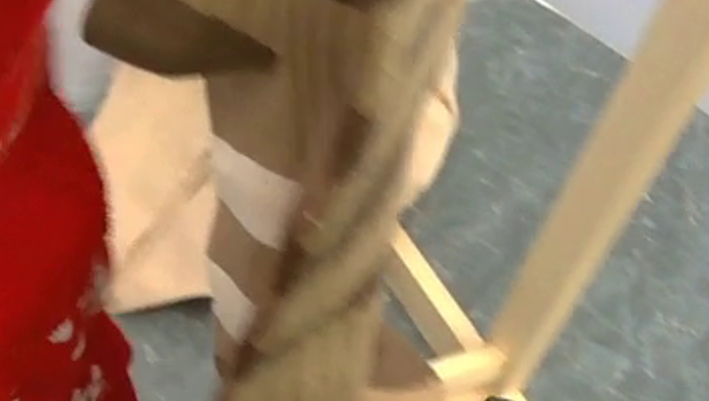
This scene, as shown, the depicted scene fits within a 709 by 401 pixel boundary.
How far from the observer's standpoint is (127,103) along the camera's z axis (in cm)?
47.0

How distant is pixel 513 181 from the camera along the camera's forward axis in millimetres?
563

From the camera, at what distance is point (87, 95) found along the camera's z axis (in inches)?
20.72

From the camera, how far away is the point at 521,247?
1.693 ft

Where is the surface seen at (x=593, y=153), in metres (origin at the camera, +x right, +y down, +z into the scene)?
(0.085, -0.016, 0.323)

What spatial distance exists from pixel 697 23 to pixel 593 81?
0.399m

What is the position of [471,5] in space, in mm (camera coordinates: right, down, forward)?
(91, -152, 722)

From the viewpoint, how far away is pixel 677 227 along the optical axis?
0.562 m

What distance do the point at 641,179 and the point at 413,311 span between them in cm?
16.4

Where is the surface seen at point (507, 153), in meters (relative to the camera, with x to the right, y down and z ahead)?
(0.098, -0.029, 0.583)

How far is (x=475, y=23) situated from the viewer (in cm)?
70.1

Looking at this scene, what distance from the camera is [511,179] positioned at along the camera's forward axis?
1.845 feet

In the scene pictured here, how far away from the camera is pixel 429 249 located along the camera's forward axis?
19.67 inches

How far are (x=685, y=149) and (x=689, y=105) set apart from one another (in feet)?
1.155

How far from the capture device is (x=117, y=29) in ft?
0.581

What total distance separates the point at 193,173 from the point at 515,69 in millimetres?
299
